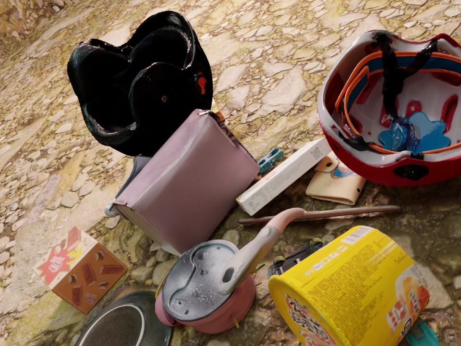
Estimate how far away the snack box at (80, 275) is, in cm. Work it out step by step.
Edges: (52, 247), (104, 295)
Actual span ≈ 11.5 cm
Apparent span = √((104 − 52)² + (295 − 247)²) = 71 px
Focal length ≈ 440 px
Depth = focal length × actual span / apparent span = 440 × 11.5 / 71 = 71.3 cm
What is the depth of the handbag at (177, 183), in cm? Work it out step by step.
Edges: (234, 135), (146, 235)
Actual span ≈ 20.7 cm
Apparent span = √((234 − 146)² + (235 − 135)²) = 133 px
Depth = focal length × actual span / apparent span = 440 × 20.7 / 133 = 68.5 cm
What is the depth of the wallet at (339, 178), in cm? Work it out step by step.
Edges: (314, 169), (361, 192)
Actual span ≈ 7.7 cm
Apparent span = √((361 − 314)² + (192 − 169)²) = 52 px
Depth = focal length × actual span / apparent span = 440 × 7.7 / 52 = 65.2 cm
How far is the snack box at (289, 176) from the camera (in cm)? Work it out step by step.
Edges: (242, 208), (326, 141)
Actual span ≈ 16.6 cm
Apparent span = √((326 − 242)² + (208 − 141)²) = 107 px
Depth = focal length × actual span / apparent span = 440 × 16.6 / 107 = 68.3 cm
